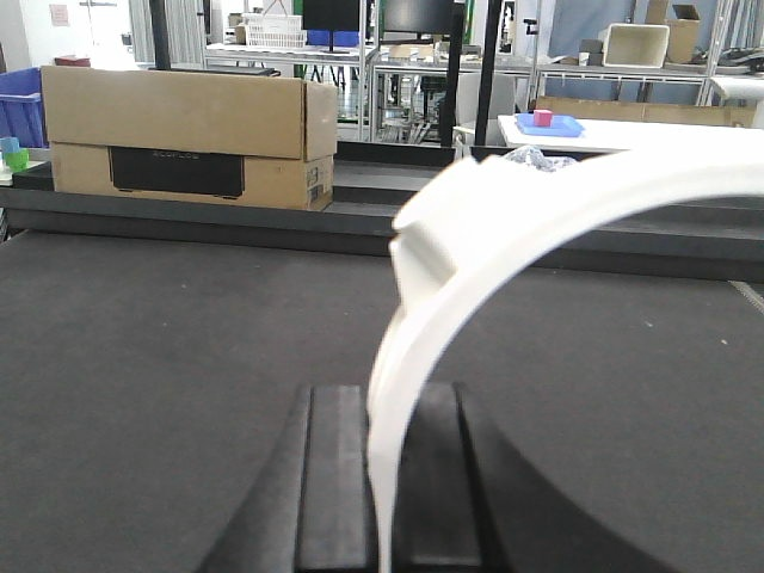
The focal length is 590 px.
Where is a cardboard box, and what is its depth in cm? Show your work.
Position in the image: (176, 136)
Endpoints: (48, 128), (336, 146)
Apparent size = √((336 − 48)² + (146 − 128)²) = 289 px
Real size ≈ 50.0 cm
Distance from the camera = focal length × real size ÷ apparent size = 590 × 50.0 ÷ 289 = 102.1 cm
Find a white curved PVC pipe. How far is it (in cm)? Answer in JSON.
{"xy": [486, 217], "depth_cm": 8.6}
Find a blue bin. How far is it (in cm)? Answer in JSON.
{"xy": [19, 86], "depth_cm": 186.9}
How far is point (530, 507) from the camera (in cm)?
7.4
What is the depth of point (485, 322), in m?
0.825
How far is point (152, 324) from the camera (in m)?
0.801
